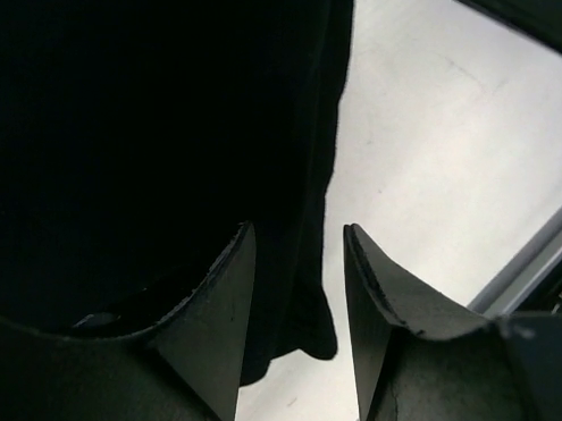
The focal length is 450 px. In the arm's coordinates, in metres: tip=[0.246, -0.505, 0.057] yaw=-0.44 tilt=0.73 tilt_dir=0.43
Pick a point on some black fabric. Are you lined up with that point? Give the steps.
Black fabric: at (152, 69)
Going straight down, the gripper lands at: (268, 203)
Gap right in the picture ≈ -0.037 m
Gap up in the picture ≈ 0.052 m
Picture right, in the arm's axes = (cos(yaw), sin(yaw)) = (cos(-0.44), sin(-0.44)) = (0.905, -0.426)
Picture up, in the arm's axes = (-sin(yaw), cos(yaw)) = (0.426, 0.905)
Move = gap right × picture right + gap up × picture up = -0.037 × (0.905, -0.426) + 0.052 × (0.426, 0.905) = (-0.011, 0.063) m
Goal = tip + move = (0.246, -0.505) + (-0.011, 0.063) = (0.235, -0.442) m
Length of the move = √((-0.011)² + 0.063²) = 0.064 m
Lined up (within 0.02 m)? 0.064 ≥ 0.02, so no
